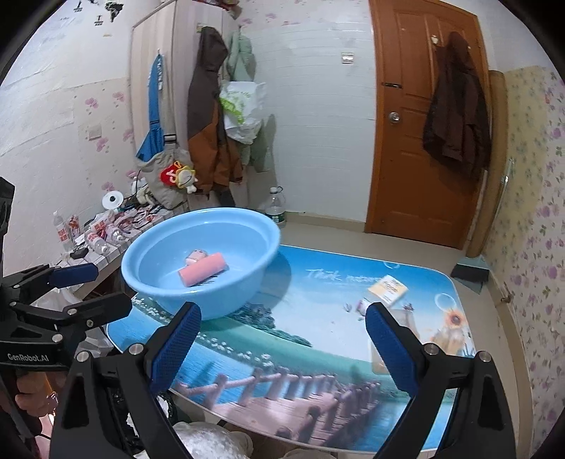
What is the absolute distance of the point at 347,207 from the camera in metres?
1.582

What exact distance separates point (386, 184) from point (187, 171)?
1.273 m

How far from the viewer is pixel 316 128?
135.1 cm

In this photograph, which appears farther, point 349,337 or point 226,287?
point 349,337

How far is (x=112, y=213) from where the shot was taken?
2.797 feet

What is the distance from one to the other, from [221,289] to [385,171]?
1.456 meters

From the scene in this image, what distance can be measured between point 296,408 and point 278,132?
160.8 cm

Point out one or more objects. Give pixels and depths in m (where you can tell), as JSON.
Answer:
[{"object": "small pink toy", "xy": [196, 255], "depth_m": 0.393}, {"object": "translucent orange packet", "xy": [405, 319], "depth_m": 0.281}, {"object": "water bottle", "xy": [275, 208]}, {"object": "yellow-white box", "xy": [388, 288], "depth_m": 0.316}, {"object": "light blue basin", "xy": [226, 303], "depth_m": 0.266}, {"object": "picture-printed table", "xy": [282, 353], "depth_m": 0.249}]

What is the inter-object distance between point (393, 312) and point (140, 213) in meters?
1.161

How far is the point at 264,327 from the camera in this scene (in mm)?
286

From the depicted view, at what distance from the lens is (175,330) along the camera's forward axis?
81 millimetres

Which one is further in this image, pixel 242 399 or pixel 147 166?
pixel 147 166

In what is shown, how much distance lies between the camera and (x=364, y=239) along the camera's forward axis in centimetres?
152.9

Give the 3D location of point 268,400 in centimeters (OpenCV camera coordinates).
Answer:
(-1.6, 17.5, 19.2)

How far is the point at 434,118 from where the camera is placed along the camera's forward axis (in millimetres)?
869

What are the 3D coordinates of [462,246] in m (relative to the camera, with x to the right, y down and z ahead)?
(1.487, 0.040, 1.337)

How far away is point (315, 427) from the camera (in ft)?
0.529
